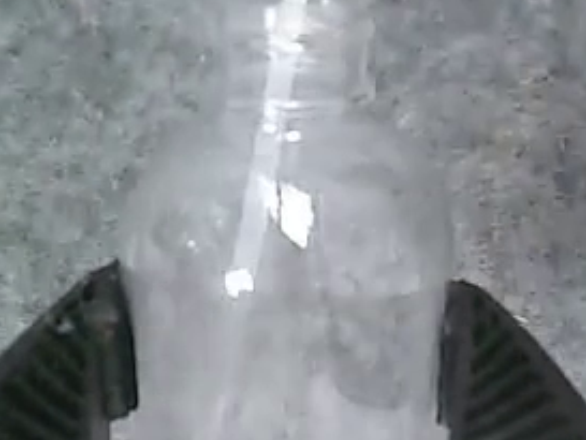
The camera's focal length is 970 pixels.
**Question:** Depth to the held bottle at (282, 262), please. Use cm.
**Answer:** 12.1 cm

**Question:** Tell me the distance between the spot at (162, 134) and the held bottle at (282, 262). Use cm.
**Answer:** 7.0 cm

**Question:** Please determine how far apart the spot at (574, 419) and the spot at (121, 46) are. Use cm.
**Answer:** 10.7 cm

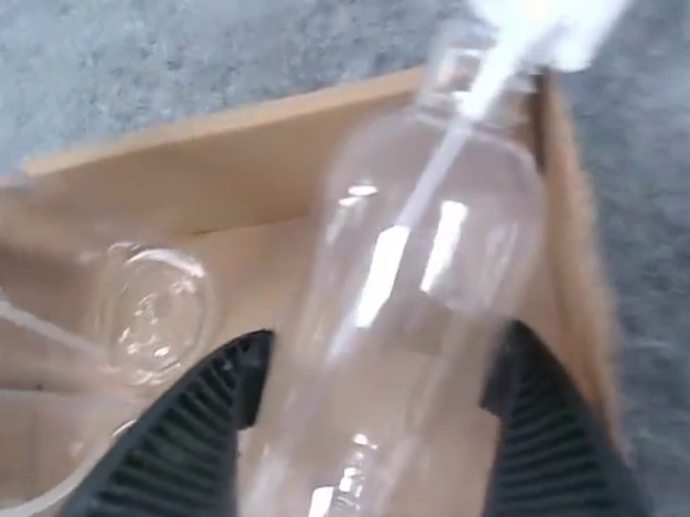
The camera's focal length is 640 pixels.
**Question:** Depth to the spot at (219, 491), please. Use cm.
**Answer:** 9.3 cm

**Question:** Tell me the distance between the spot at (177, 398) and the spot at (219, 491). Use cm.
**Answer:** 2.2 cm

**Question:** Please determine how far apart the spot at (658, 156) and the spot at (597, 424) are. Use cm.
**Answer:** 9.1 cm

